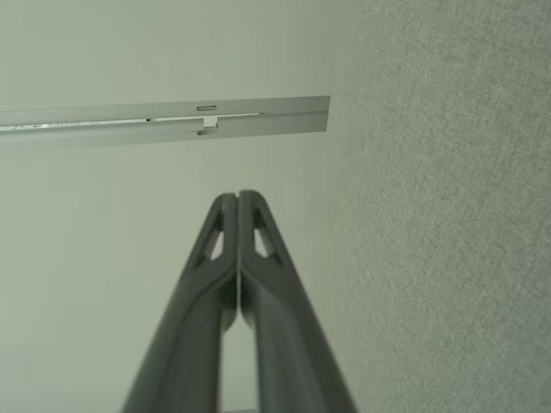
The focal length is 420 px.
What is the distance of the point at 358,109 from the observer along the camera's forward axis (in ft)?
1.098

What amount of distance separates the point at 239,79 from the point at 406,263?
51.5 centimetres

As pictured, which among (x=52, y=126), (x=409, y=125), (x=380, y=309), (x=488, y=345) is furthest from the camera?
(x=52, y=126)

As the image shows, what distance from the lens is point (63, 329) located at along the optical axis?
102.4 cm

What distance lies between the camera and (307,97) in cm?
74.2

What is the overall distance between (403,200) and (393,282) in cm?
5.8

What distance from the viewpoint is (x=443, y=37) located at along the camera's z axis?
0.703 feet

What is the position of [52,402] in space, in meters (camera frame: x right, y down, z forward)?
(-0.661, 0.584, 1.213)

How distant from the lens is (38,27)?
1.924ft

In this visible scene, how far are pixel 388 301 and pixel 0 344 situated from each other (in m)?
1.100

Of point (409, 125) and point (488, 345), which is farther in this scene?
point (409, 125)

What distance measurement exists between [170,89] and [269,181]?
269 mm

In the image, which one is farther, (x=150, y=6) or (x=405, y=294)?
(x=150, y=6)

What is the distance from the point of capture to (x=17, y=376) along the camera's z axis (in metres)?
1.115

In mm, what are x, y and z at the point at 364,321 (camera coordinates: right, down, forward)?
(69, 90, 352)

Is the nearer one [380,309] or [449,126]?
[449,126]

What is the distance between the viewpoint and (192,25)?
62.7 cm

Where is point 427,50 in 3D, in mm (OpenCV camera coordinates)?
(81, -84, 231)

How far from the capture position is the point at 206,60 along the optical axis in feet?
2.188

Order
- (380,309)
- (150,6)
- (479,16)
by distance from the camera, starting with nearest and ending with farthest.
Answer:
(479,16)
(380,309)
(150,6)

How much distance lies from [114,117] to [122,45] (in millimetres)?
132

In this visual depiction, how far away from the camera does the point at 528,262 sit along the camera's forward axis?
178mm

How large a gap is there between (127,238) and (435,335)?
74.4 cm
